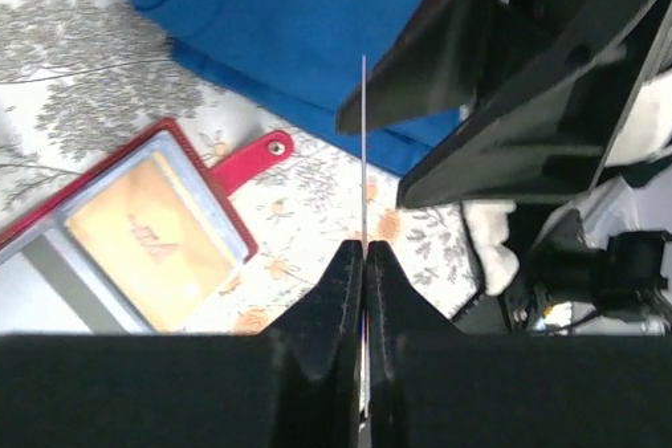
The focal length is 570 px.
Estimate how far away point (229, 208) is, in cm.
35.5
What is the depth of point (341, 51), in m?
0.393
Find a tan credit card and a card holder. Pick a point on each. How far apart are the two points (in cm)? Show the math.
Tan credit card: pixel (141, 229), depth ≈ 30.5 cm
Card holder: pixel (110, 263), depth ≈ 29.3 cm
Gap across the image ≈ 2.0 cm
Depth gap = 30.5 - 29.3 = 1.2 cm
Total distance = √(gap across the image² + depth gap²) = √(2.0² + 1.2²) = 2.3 cm
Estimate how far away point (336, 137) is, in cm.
41.8
